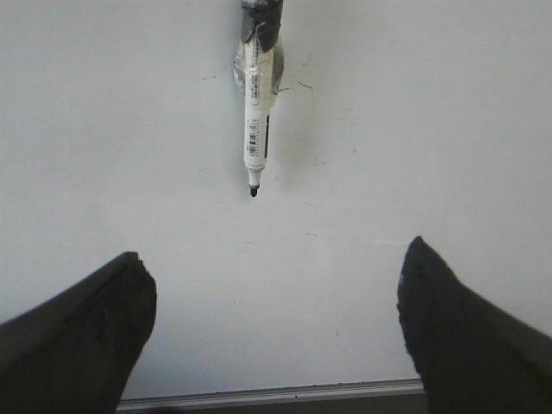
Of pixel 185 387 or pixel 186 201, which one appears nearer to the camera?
pixel 186 201

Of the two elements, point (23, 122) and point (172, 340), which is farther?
point (172, 340)

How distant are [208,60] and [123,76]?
5.2 cm

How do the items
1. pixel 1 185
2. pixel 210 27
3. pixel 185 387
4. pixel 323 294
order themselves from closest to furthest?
1. pixel 210 27
2. pixel 1 185
3. pixel 323 294
4. pixel 185 387

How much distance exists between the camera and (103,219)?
0.300 m

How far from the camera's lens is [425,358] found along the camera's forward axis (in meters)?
0.095

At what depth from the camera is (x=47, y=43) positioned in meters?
0.250

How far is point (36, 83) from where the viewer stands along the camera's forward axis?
259mm

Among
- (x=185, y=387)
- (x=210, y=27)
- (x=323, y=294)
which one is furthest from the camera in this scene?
(x=185, y=387)

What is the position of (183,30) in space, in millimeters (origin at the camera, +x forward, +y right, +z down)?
(251, -55, -93)

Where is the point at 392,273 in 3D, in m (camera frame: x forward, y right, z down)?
(0.331, 0.091, 0.067)

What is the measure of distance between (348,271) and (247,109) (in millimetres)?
154

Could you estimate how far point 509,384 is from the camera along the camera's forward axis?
7.0 cm

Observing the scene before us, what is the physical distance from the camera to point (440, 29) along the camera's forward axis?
257mm

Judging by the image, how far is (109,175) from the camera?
0.939 feet

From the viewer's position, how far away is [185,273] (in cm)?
32.2

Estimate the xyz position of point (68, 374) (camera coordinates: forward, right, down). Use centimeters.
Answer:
(7.6, -3.7, 3.3)

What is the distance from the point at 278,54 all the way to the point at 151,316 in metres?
0.177

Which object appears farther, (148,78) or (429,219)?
(429,219)

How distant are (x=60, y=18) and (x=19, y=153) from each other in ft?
0.302

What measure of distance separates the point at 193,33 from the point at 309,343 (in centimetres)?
25.9

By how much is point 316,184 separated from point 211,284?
0.114 m

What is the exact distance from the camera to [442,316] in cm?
9.0
